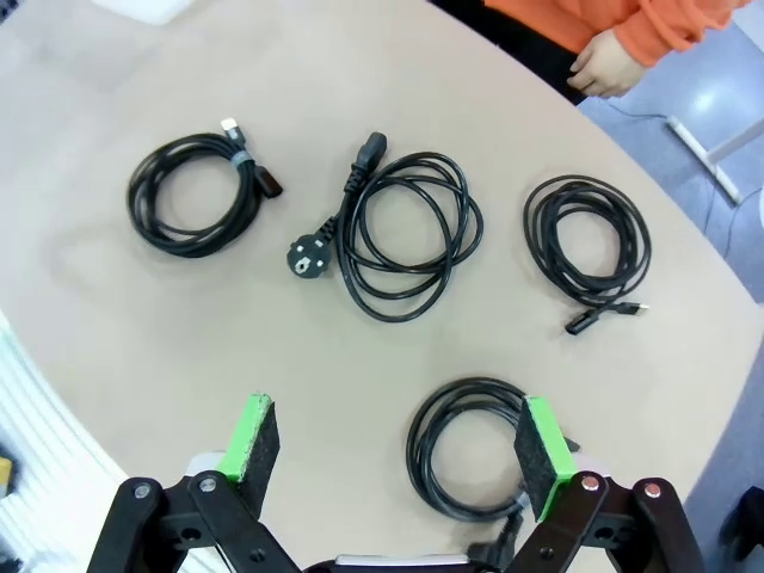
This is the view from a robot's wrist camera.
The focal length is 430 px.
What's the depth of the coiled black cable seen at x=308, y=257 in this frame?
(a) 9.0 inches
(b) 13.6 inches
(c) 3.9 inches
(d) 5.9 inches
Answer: (b) 13.6 inches
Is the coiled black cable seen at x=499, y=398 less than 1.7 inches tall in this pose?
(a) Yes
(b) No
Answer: (a) Yes
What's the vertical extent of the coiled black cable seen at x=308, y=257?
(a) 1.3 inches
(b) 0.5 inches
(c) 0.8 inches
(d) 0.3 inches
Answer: (a) 1.3 inches
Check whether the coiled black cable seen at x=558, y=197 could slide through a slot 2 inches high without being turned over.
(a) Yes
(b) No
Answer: (a) Yes
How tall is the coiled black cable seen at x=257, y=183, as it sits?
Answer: 1.0 inches
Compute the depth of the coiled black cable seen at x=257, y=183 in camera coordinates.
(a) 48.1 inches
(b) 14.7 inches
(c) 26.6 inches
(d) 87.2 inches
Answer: (b) 14.7 inches
